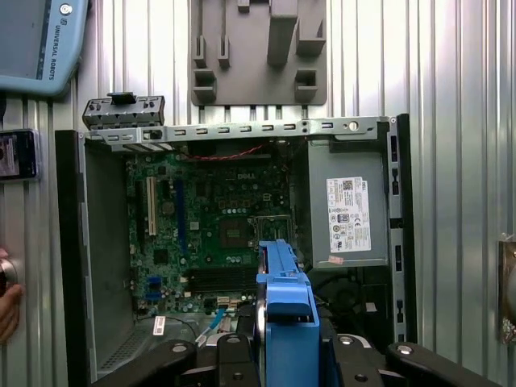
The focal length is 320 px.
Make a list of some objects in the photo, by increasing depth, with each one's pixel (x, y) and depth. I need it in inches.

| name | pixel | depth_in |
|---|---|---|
| black plastic bracket | [283, 13] | 13.6 |
| grey plastic holder | [118, 110] | 14.2 |
| black plastic bracket | [305, 87] | 17.5 |
| black plastic bracket | [205, 89] | 17.6 |
| black plastic bracket | [305, 45] | 18.0 |
| black plastic bracket | [199, 56] | 18.1 |
| black plastic bracket | [223, 54] | 18.4 |
| green motherboard | [197, 227] | 18.6 |
| black smartphone | [19, 159] | 18.9 |
| grey plastic holder | [243, 52] | 19.1 |

